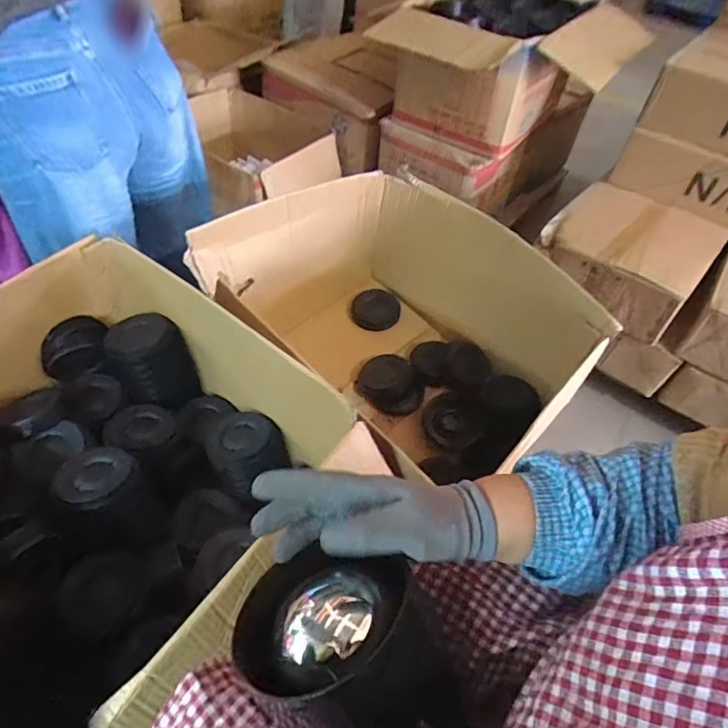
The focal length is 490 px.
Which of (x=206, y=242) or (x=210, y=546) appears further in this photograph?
(x=206, y=242)

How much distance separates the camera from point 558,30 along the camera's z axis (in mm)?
1717

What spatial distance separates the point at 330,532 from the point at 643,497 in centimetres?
22.9

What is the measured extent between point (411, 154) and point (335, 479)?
1741 mm

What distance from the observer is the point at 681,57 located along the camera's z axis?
5.744ft

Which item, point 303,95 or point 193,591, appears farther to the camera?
point 303,95

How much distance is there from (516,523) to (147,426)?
0.708m

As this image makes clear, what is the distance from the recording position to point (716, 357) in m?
1.403

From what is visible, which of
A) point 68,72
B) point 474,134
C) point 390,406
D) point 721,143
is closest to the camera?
point 68,72

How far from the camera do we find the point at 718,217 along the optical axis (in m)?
1.649

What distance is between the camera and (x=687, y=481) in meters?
0.352

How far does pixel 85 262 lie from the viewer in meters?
0.874

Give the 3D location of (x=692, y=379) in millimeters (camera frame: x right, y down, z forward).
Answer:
(989, 47, 1469)

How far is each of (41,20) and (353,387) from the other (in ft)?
2.707

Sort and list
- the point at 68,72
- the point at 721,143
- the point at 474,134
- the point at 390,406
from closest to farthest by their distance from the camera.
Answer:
the point at 68,72, the point at 390,406, the point at 721,143, the point at 474,134

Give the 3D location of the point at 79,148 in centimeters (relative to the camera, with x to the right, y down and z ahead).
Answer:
(-46.0, -34.8, 78.9)

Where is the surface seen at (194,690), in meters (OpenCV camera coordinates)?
(-0.127, 0.245, 0.366)

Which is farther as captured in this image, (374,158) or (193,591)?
(374,158)

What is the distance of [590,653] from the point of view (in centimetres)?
26.2

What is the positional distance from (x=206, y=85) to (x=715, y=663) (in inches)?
97.64

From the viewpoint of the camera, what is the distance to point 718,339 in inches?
54.49

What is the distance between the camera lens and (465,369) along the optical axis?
1.157 meters

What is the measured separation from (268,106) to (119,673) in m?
2.027
